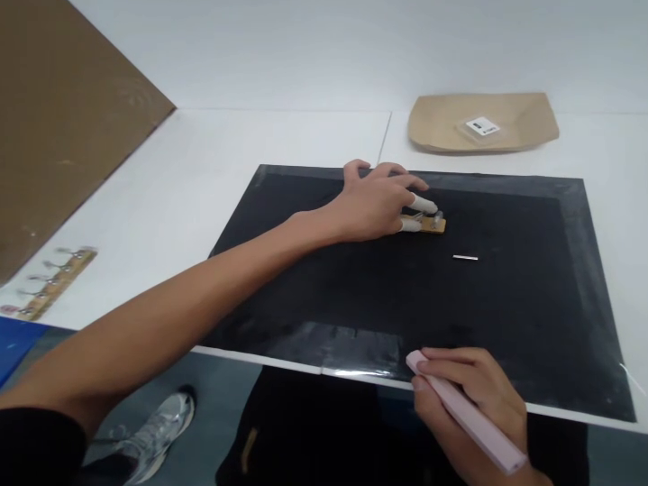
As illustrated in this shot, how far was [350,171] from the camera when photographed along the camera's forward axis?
0.945 feet

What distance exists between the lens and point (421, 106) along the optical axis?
0.382m

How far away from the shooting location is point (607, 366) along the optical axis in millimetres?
231

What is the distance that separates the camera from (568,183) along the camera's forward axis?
0.310 metres

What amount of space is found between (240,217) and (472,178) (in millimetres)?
321

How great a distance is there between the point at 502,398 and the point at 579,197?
0.986ft

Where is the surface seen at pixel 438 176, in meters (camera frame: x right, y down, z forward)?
(0.155, -0.119, 0.360)

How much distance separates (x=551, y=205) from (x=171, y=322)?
0.408m

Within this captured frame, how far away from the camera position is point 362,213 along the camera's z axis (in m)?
0.245

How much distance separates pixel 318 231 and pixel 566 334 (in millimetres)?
266

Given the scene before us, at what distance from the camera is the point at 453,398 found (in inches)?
8.13

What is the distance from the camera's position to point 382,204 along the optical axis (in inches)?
9.86

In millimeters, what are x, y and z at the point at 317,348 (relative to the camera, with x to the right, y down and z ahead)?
(-5, 139, 303)

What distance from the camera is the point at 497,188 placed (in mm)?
333

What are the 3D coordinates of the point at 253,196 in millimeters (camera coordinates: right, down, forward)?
(-98, -89, 418)

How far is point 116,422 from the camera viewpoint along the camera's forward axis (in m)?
0.954

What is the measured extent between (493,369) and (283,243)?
0.681ft
